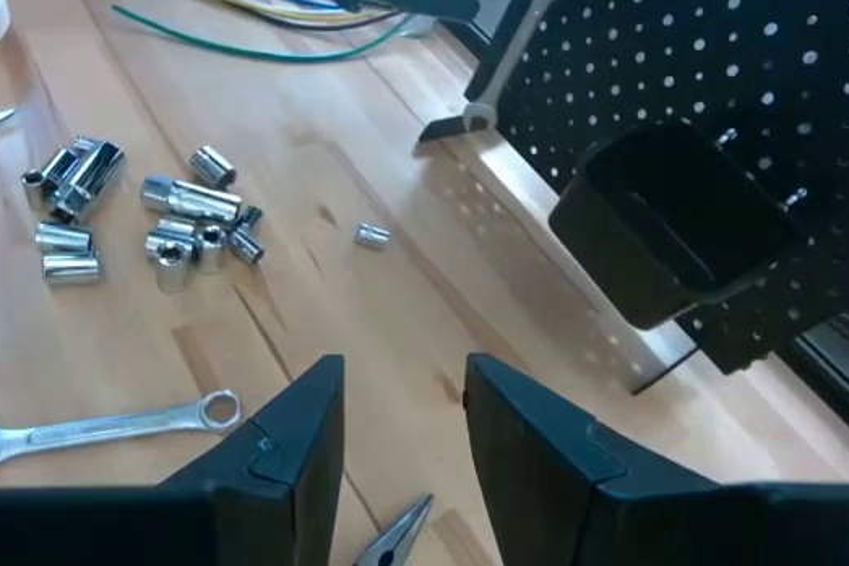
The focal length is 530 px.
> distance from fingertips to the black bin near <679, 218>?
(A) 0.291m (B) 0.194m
A
